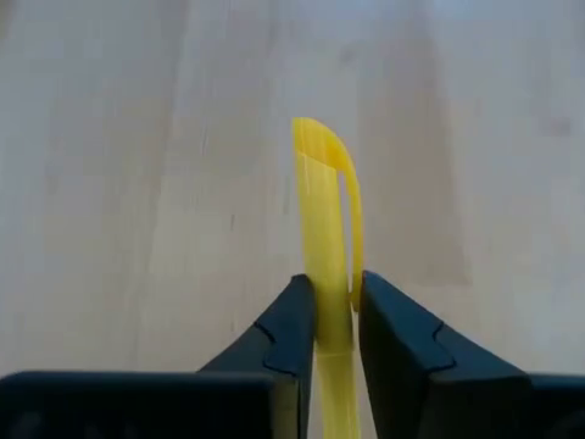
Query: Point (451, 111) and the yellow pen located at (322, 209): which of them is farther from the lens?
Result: Point (451, 111) is the more distant one.
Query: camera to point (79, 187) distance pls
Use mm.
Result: The depth is 174 millimeters.
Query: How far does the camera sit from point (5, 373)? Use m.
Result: Depth: 0.144 meters.
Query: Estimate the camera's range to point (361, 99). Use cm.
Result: Depth: 20.8 centimeters.
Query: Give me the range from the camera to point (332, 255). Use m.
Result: That's 0.103 meters.
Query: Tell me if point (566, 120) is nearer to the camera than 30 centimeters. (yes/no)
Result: Yes.
